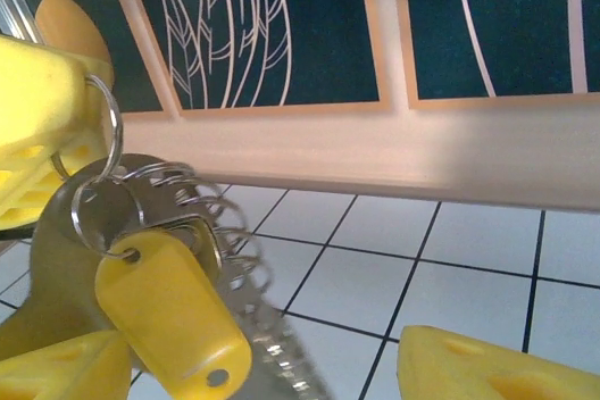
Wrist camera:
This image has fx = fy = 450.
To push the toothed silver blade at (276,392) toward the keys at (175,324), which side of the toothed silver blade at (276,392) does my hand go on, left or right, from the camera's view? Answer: right
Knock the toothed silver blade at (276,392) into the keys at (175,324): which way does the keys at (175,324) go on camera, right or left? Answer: left
